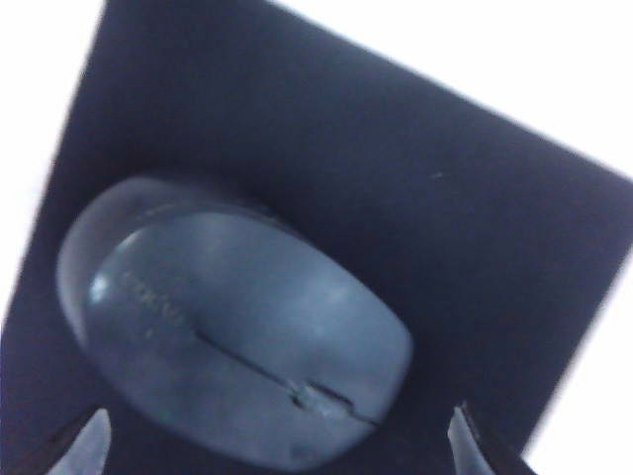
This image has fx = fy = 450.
Please tell me the depth of the spot at pixel (335, 86) as seen from the camera.
=> Estimated at 13.1 cm.
Estimate the camera's range to the spot at pixel (534, 73).
=> It's 14.0 cm away.
Which is farther away in this picture, the spot at pixel (83, 421) or the spot at pixel (312, 126)?
=> That would be the spot at pixel (312, 126).
in the picture how much farther away the spot at pixel (599, 362) is than the spot at pixel (418, 225)
=> 2.3 cm more distance.
Let me know the depth of the spot at pixel (565, 240).
=> That's 15.4 cm.
how far between the spot at pixel (599, 362) and the spot at pixel (418, 225)
=> roughly 9.1 cm
Measure how far the spot at pixel (335, 86) and the spot at pixel (83, 421) are from each other.
=> I'd say 10.3 cm.
Between the spot at pixel (565, 240) and the spot at pixel (534, 73), how far is it?
=> The distance is about 5.6 cm.
